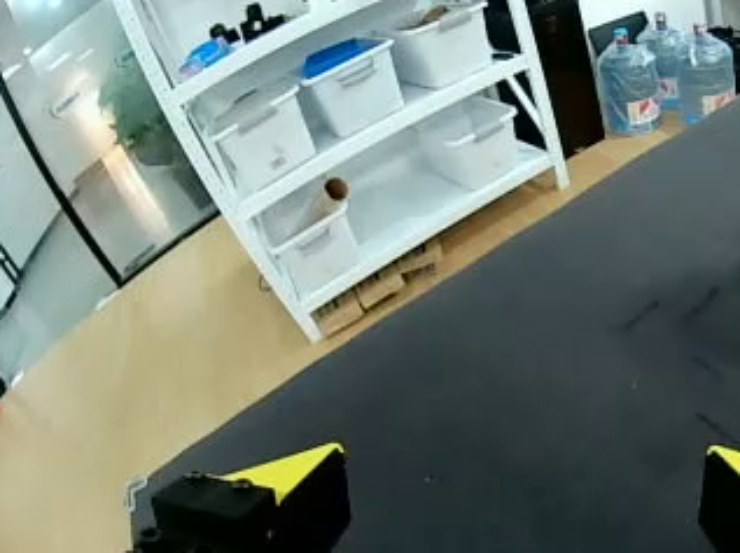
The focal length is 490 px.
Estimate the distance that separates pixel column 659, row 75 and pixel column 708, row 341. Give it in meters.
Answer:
1.90
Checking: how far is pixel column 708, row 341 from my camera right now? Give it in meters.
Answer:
0.31
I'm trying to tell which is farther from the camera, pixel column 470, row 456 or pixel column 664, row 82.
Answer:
pixel column 664, row 82
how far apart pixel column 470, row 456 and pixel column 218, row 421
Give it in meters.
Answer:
1.50
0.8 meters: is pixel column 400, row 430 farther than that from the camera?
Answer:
No.
